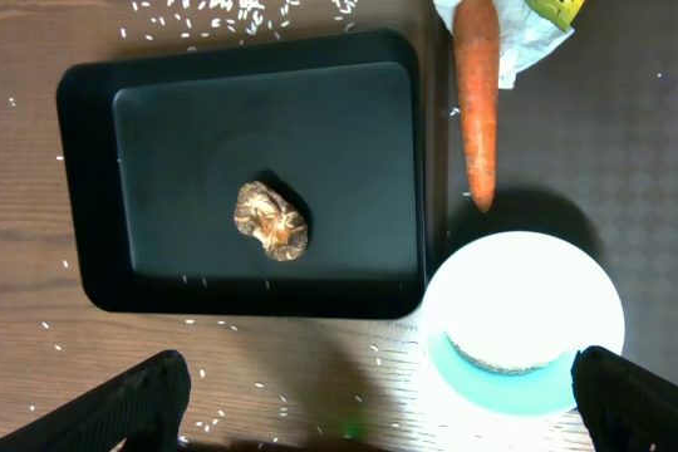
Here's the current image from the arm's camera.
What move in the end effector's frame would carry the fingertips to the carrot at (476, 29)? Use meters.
right 0.059 m; up 0.071 m; forward 0.205 m

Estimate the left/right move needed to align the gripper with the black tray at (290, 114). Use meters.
left 0.068 m

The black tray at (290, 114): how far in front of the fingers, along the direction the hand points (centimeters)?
approx. 24.0 cm

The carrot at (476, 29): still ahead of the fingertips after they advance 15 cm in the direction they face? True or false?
true

